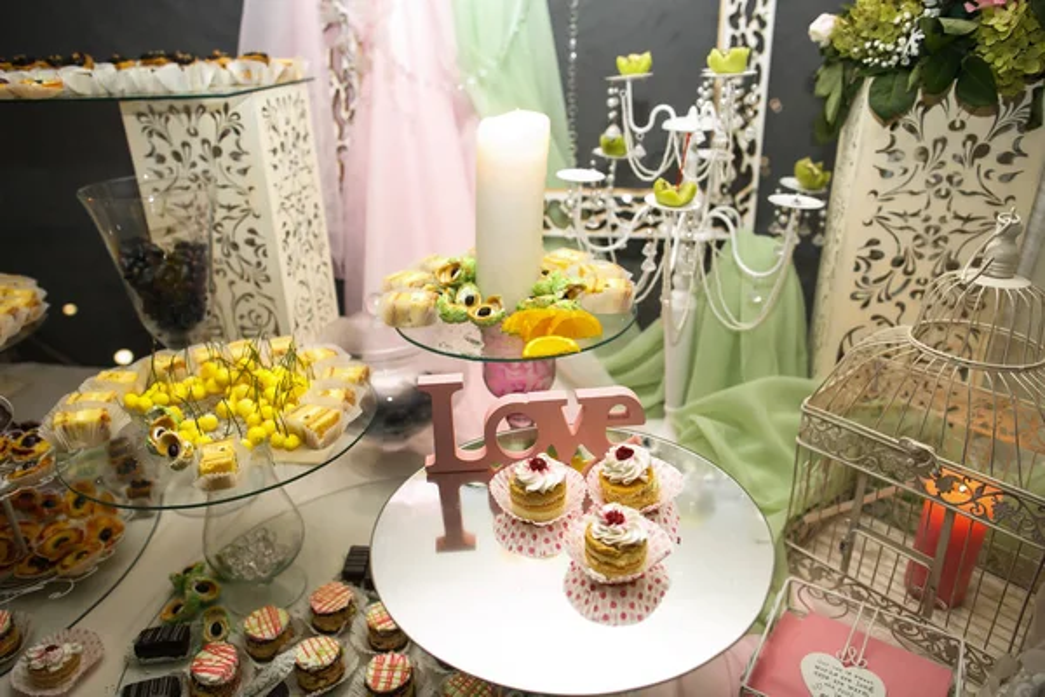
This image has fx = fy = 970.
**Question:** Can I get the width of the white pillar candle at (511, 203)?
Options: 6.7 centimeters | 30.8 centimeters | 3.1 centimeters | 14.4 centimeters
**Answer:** 6.7 centimeters

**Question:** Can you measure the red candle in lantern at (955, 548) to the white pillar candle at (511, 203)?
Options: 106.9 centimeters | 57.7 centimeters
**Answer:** 57.7 centimeters

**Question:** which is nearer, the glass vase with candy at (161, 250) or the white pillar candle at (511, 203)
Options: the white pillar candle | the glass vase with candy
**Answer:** the white pillar candle

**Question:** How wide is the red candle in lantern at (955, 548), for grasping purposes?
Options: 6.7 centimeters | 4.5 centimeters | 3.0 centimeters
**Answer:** 6.7 centimeters

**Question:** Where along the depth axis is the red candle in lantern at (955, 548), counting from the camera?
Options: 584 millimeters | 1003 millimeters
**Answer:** 1003 millimeters

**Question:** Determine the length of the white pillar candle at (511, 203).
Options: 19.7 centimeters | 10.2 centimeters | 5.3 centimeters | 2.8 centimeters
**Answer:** 19.7 centimeters

